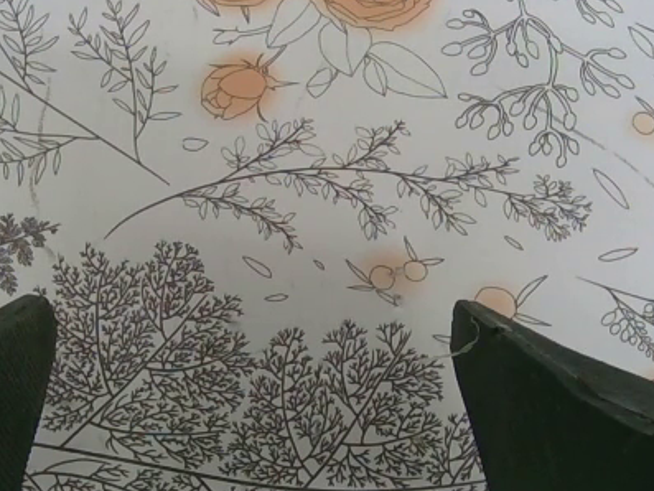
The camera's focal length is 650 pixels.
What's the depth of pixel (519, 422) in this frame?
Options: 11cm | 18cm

11cm

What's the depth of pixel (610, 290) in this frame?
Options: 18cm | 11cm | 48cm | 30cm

18cm

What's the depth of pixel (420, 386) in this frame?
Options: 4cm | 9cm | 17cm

17cm

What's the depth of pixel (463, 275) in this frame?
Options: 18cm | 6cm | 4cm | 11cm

18cm

